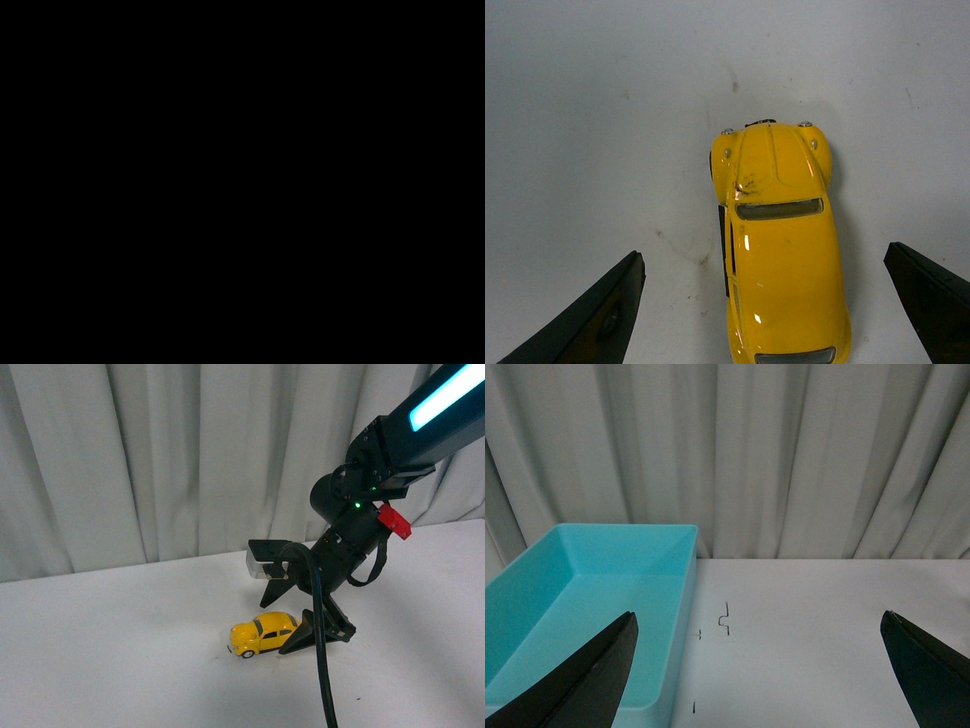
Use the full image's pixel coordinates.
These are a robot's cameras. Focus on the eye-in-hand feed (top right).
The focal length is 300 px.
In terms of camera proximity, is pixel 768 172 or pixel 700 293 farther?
pixel 700 293

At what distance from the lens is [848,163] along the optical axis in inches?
5.81

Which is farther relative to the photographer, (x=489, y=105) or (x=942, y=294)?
(x=489, y=105)

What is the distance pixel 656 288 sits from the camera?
0.137 meters

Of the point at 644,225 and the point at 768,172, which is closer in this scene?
the point at 768,172

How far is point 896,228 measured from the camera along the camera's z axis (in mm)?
142

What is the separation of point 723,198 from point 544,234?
90 mm

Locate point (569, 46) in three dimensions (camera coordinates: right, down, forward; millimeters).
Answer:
(-85, -75, 161)

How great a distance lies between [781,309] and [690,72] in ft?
0.398

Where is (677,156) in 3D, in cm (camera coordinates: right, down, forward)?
(-2.5, -1.4, 14.8)

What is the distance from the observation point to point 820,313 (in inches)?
3.95

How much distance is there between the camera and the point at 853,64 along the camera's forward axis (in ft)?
0.515

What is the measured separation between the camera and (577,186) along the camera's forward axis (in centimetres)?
14.6

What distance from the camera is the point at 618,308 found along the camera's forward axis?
0.081m

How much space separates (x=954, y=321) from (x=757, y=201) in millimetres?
63

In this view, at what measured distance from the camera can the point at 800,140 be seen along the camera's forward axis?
117 mm

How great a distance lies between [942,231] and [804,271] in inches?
3.38
